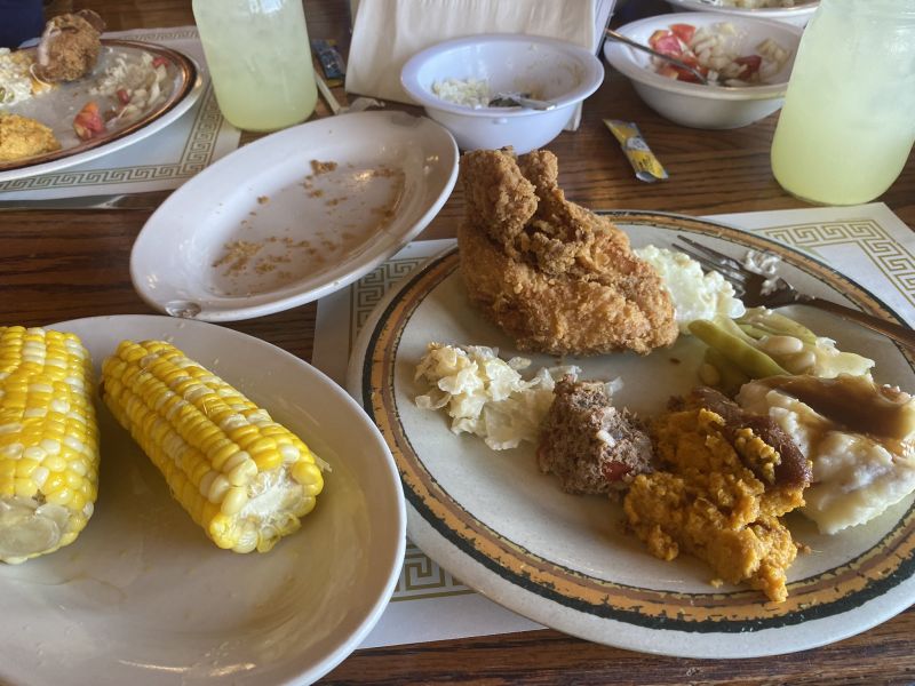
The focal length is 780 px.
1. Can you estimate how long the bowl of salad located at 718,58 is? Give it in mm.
Approx. 127 millimetres.
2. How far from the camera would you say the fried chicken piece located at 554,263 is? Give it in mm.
Approx. 367 millimetres.
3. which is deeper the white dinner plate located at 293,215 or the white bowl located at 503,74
The white bowl.
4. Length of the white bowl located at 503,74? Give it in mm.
Approx. 127 millimetres.
